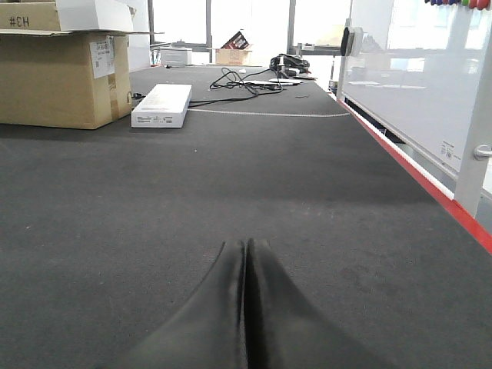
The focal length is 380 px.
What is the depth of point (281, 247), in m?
0.48
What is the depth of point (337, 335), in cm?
6.9
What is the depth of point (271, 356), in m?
0.06
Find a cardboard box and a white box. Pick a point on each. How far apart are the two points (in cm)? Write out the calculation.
Cardboard box: pixel (64, 80), depth: about 97.1 cm
White box: pixel (163, 109), depth: about 107.7 cm
Offset across the image: about 23.2 cm
Depth offset = 107.7 - 97.1 = 10.6 cm
Distance = sqrt(offset across the image^2 + depth offset^2) = sqrt(23.2^2 + 10.6^2) = 25.5 cm
